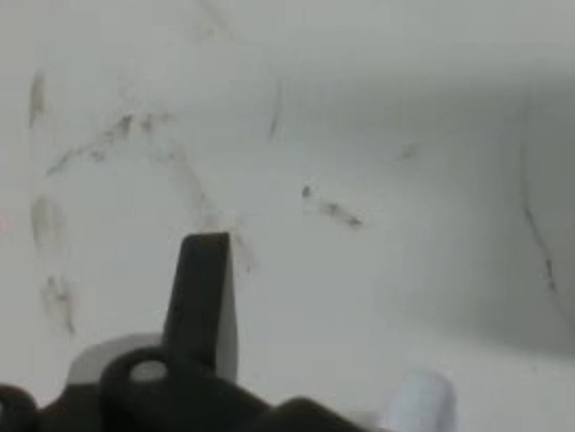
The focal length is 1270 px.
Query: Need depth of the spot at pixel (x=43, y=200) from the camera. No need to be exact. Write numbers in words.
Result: Four hundred twenty-two millimetres.
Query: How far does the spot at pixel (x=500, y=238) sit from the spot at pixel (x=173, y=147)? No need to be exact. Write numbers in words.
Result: One hundred thirteen millimetres.
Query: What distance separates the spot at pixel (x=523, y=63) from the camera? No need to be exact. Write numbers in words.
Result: Four hundred eleven millimetres.
